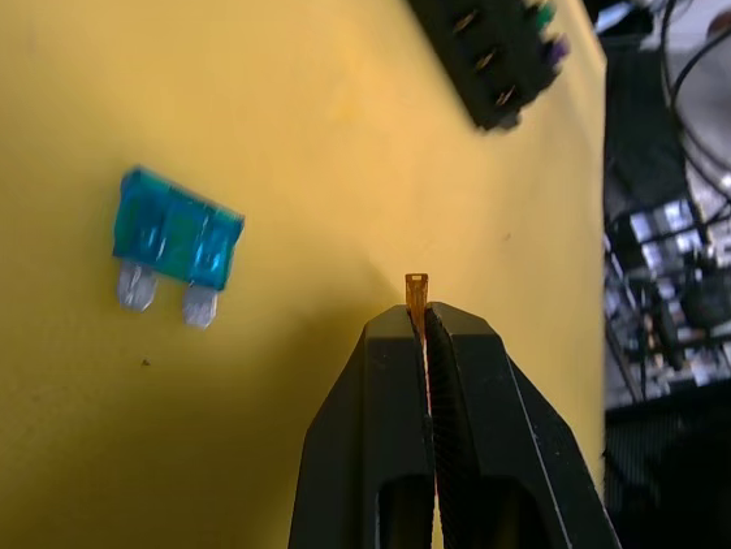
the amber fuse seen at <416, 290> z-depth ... 0.11 meters
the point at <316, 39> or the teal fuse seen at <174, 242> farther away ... the point at <316, 39>
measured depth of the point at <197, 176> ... 0.09 meters
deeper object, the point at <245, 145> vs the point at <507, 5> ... the point at <507, 5>
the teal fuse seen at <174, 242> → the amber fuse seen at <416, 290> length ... 0.05 meters
